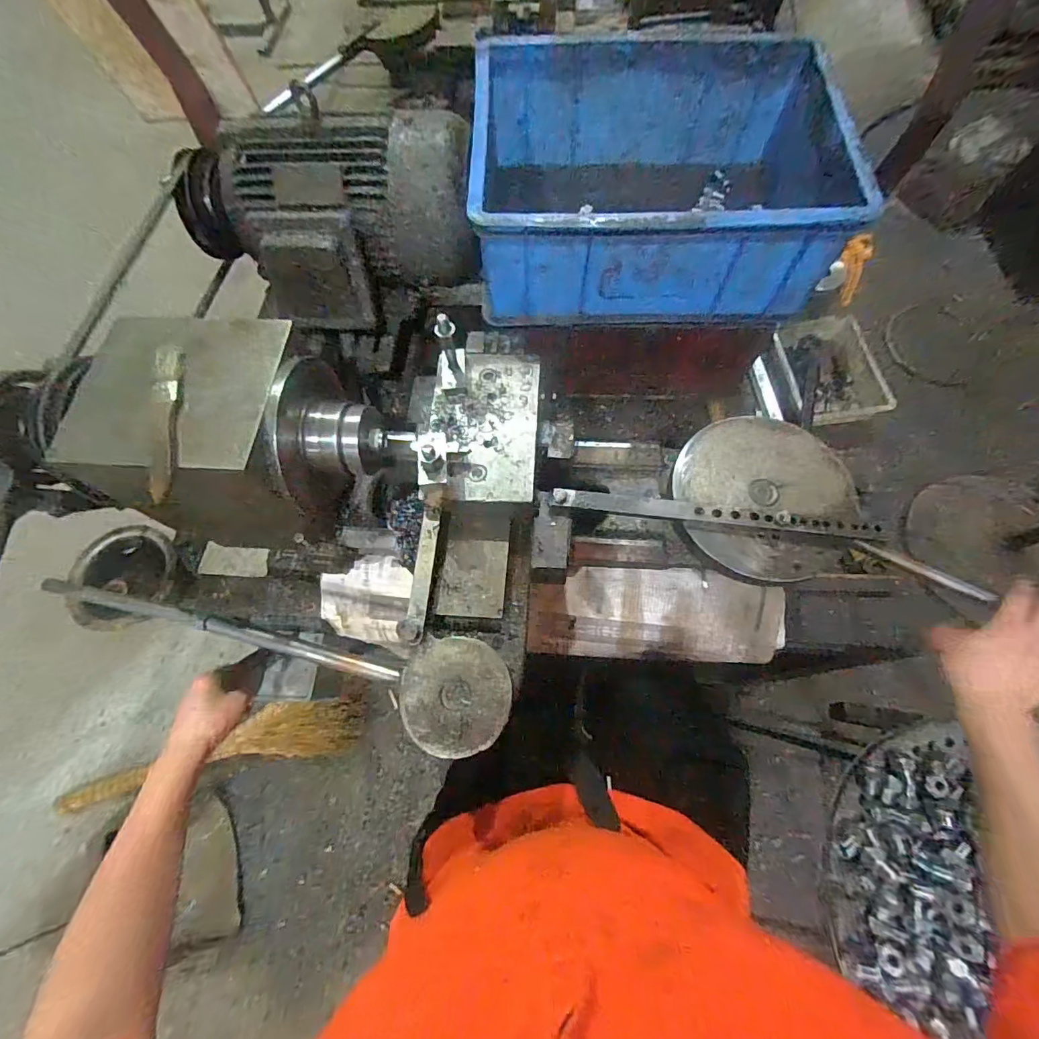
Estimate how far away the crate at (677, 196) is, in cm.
59.1
